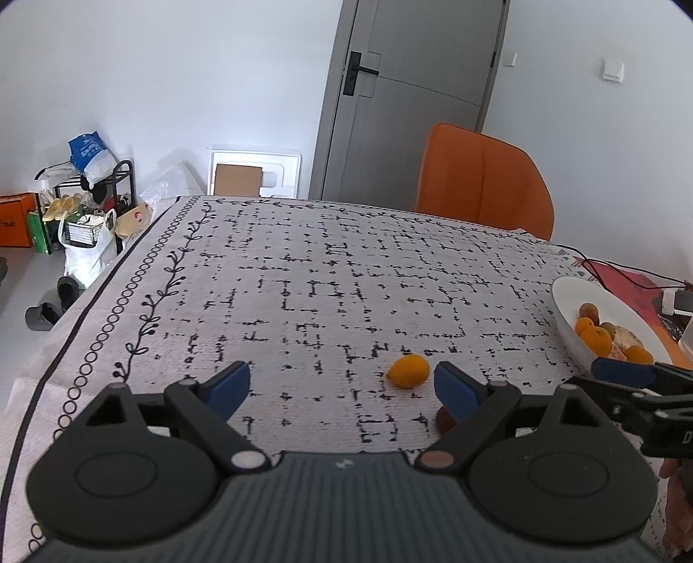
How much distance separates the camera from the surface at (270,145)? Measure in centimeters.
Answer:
approx. 140.0cm
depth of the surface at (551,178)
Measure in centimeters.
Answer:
approx. 101.9cm
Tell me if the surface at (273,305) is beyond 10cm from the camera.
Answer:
yes
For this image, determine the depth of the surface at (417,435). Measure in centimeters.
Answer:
approx. 17.1cm
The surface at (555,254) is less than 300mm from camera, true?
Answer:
no
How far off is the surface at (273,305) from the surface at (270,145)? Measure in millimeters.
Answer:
approx. 1384mm
